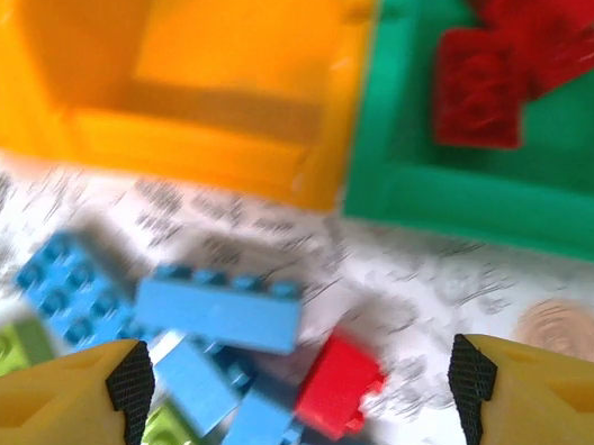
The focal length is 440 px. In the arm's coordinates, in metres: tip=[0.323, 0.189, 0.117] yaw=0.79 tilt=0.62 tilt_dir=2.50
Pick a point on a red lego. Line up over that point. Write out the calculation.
Red lego: at (345, 373)
Spot straight below the gripper: (321, 312)
Offset right in the picture ≈ 0.009 m
Offset up in the picture ≈ -0.019 m
Picture right, in the arm's axes = (cos(yaw), sin(yaw)) = (cos(0.79), sin(0.79)) = (0.704, 0.710)
Picture up, in the arm's axes = (-sin(yaw), cos(yaw)) = (-0.710, 0.704)
Move = offset right * picture right + offset up * picture up = 0.009 * (0.704, 0.710) + (-0.019) * (-0.710, 0.704) = (0.020, -0.007) m
Goal = tip + move = (0.323, 0.189) + (0.020, -0.007) = (0.343, 0.182) m
Distance to move = sqrt(0.020^2 + (-0.007)^2) = 0.021 m
Already lined up (within 0.02 m)? 0.021 >= 0.02, so no
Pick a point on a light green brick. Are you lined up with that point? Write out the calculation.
Light green brick: at (18, 345)
Spot straight below the gripper: (321, 312)
Offset right in the picture ≈ -0.129 m
Offset up in the picture ≈ -0.012 m
Picture right, in the arm's axes = (cos(yaw), sin(yaw)) = (cos(0.79), sin(0.79)) = (0.704, 0.710)
Picture up, in the arm's axes = (-sin(yaw), cos(yaw)) = (-0.710, 0.704)
Move = offset right * picture right + offset up * picture up = -0.129 * (0.704, 0.710) + (-0.012) * (-0.710, 0.704) = (-0.082, -0.100) m
Goal = tip + move = (0.323, 0.189) + (-0.082, -0.100) = (0.241, 0.089) m
Distance to move = sqrt((-0.082)^2 + (-0.100)^2) = 0.129 m
Lined up (within 0.02 m)? 0.129 >= 0.02, so no
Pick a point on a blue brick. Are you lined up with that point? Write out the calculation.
Blue brick: at (236, 311)
Spot straight below the gripper: (321, 312)
Offset right in the picture ≈ -0.031 m
Offset up in the picture ≈ 0.003 m
Picture right, in the arm's axes = (cos(yaw), sin(yaw)) = (cos(0.79), sin(0.79)) = (0.704, 0.710)
Picture up, in the arm's axes = (-sin(yaw), cos(yaw)) = (-0.710, 0.704)
Move = offset right * picture right + offset up * picture up = -0.031 * (0.704, 0.710) + 0.003 * (-0.710, 0.704) = (-0.024, -0.020) m
Goal = tip + move = (0.323, 0.189) + (-0.024, -0.020) = (0.299, 0.169) m
Distance to move = sqrt((-0.024)^2 + (-0.020)^2) = 0.031 m
Lined up (within 0.02 m)? 0.031 >= 0.02, so no
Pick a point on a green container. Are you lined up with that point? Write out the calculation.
Green container: at (570, 193)
Spot straight below the gripper: (321, 312)
Offset right in the picture ≈ 0.086 m
Offset up in the picture ≈ 0.042 m
Picture right, in the arm's axes = (cos(yaw), sin(yaw)) = (cos(0.79), sin(0.79)) = (0.704, 0.710)
Picture up, in the arm's axes = (-sin(yaw), cos(yaw)) = (-0.710, 0.704)
Move = offset right * picture right + offset up * picture up = 0.086 * (0.704, 0.710) + 0.042 * (-0.710, 0.704) = (0.031, 0.091) m
Goal = tip + move = (0.323, 0.189) + (0.031, 0.091) = (0.354, 0.280) m
Distance to move = sqrt(0.031^2 + 0.091^2) = 0.096 m
Lined up (within 0.02 m)? 0.096 >= 0.02, so no
